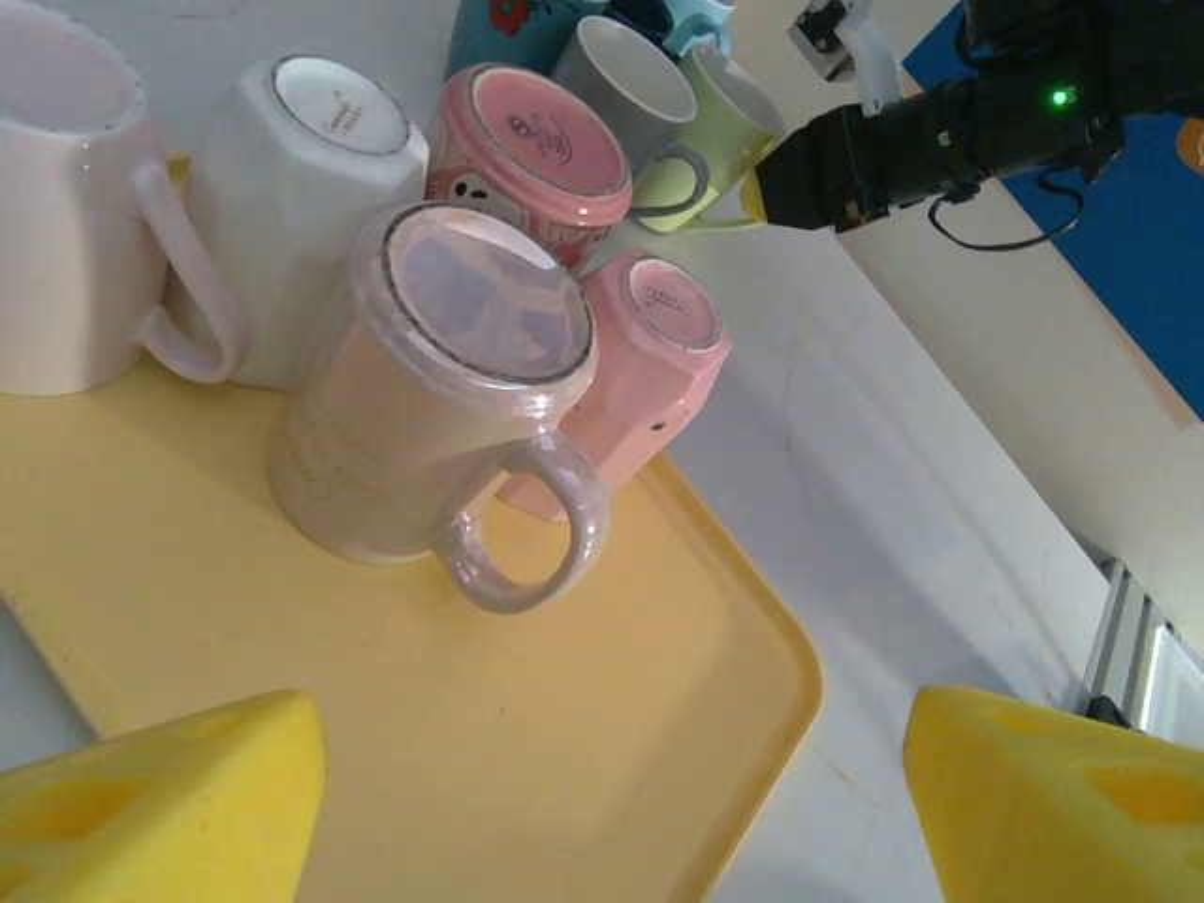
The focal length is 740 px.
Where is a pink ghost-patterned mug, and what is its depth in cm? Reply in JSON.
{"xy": [523, 155], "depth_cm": 28.4}
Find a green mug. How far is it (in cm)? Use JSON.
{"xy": [738, 126], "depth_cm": 45.1}
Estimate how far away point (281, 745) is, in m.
0.08
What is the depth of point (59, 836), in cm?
6.2
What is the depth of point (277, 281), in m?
0.25
